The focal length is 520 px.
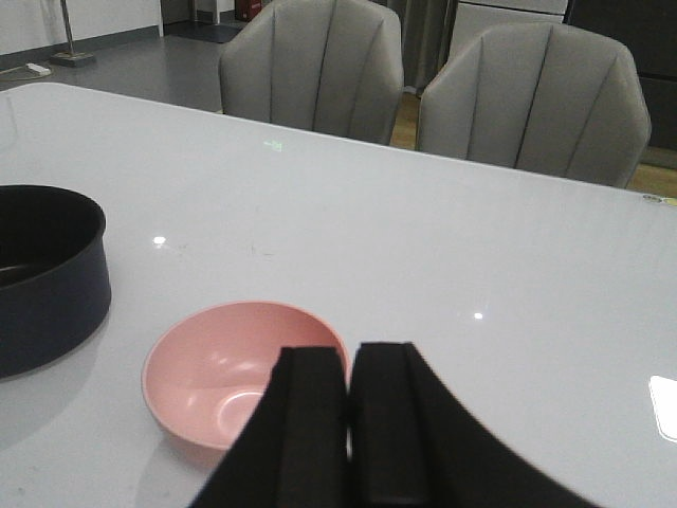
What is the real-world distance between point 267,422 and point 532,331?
454mm

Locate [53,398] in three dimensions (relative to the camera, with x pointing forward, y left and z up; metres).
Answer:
(0.386, 0.207, -0.115)

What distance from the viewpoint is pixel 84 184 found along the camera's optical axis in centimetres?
68.7

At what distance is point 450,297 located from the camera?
52.8cm

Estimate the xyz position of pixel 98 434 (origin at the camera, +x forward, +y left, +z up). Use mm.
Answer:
(363, 163, -133)

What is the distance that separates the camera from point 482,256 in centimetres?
60.1

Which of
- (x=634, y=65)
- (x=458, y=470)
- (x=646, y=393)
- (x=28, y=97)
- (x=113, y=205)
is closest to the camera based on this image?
(x=458, y=470)

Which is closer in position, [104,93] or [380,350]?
[380,350]

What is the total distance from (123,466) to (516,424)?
280 mm

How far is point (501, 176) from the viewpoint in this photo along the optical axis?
809 mm

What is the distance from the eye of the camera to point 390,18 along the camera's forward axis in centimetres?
128.5

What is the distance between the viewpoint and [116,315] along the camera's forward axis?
0.47 metres

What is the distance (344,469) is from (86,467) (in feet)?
1.07

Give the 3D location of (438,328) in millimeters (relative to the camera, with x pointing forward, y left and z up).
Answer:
(486, -96, -81)

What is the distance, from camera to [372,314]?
496 mm

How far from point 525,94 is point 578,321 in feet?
2.74

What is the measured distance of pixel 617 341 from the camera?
1.606 ft

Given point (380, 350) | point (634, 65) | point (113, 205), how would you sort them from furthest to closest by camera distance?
point (634, 65) > point (113, 205) > point (380, 350)

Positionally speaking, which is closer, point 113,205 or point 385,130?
point 113,205

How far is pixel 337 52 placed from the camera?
4.369ft

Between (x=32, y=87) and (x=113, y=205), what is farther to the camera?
(x=32, y=87)

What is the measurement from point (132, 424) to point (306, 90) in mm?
1144
